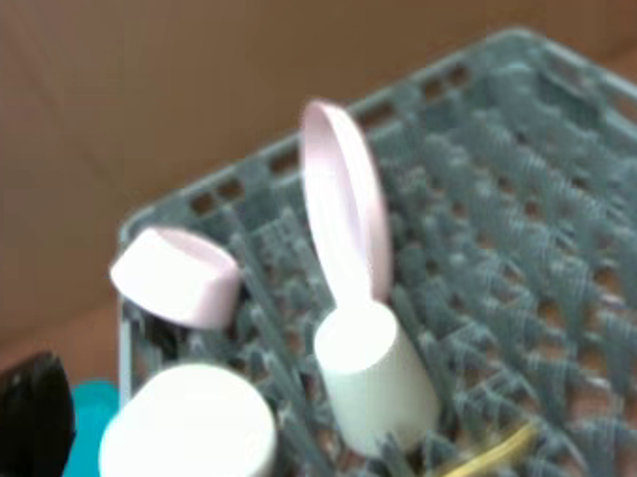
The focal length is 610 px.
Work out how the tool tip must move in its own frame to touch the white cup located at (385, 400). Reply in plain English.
About 0.015 metres right, 0.232 metres down and 0.224 metres forward.
